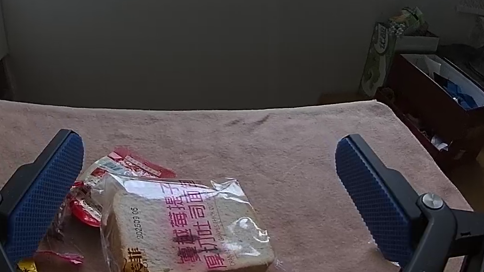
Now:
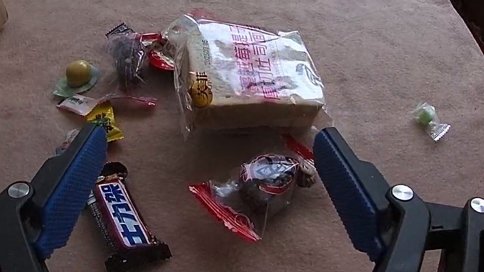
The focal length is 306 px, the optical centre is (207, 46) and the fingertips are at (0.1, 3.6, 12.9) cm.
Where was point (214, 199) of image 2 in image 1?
out of view
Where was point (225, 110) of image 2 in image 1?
out of view
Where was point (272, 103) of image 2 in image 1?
[216, 271]
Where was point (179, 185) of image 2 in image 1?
out of view
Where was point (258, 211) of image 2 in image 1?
out of view
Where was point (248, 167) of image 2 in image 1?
out of view
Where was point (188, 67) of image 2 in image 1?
[117, 238]
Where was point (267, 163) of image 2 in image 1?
out of view
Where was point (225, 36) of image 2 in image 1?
[157, 198]
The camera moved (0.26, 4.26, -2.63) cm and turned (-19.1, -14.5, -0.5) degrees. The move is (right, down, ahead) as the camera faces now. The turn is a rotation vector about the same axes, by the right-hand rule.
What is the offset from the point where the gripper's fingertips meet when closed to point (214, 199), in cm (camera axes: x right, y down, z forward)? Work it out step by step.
Same point in image 1: out of view, so can't triangulate
Depth by eye ≈ 17.5 cm
Right of the camera ≈ 0.5 cm
Down from the camera ≈ 9.6 cm
From the fingertips = (right, down, depth) - fingertips = (0.5, 9.6, 17.5) - (0.1, 3.6, 12.9) = (0.4, 6.0, 4.6) cm
Between the fingers? no
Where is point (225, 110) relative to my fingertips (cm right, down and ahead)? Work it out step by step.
Same point in image 1: out of view, so can't triangulate
Depth by eye ≈ 19.7 cm
Right of the camera = (x - centre x) * depth / focal length = (225 - 207) * 19.7 / 306 = 1.2 cm
Down from the camera = (y - centre y) * depth / focal length = (110 - 46) * 19.7 / 306 = 4.1 cm
From the fingertips = (right, down, depth) - fingertips = (1.2, 4.1, 19.7) - (0.1, 3.6, 12.9) = (1.1, 0.5, 6.8) cm
Between the fingers? no
